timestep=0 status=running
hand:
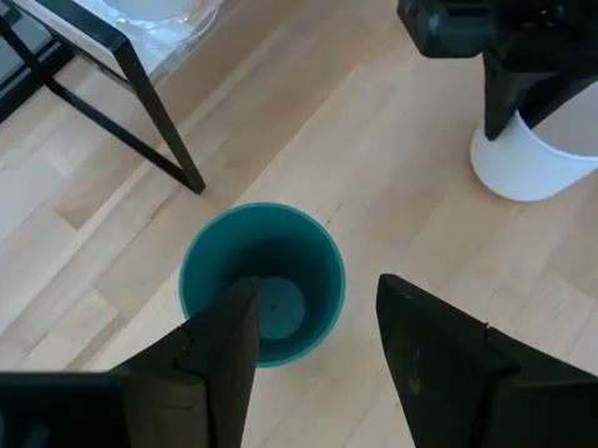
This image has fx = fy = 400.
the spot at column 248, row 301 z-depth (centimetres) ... 9.0
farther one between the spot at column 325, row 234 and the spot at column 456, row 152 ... spot at column 456, row 152
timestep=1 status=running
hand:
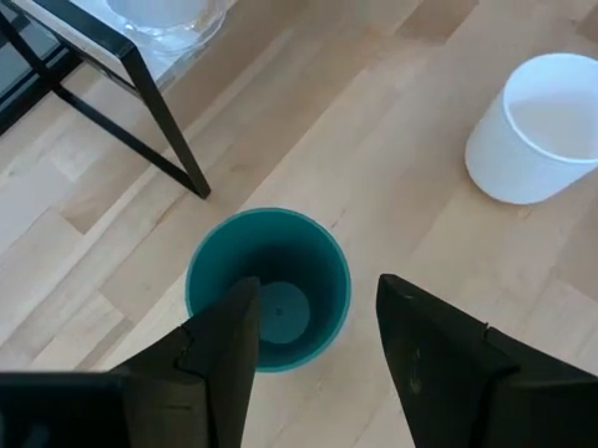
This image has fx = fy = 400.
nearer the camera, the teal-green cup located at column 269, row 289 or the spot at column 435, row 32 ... teal-green cup located at column 269, row 289
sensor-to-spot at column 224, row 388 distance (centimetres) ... 7.2
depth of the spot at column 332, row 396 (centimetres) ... 30.3
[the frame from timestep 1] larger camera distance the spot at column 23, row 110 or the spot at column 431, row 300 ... spot at column 23, row 110
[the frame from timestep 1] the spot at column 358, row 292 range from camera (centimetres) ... 33.0
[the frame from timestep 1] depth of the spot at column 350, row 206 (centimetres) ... 35.5
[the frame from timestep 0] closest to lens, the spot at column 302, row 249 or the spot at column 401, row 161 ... spot at column 302, row 249
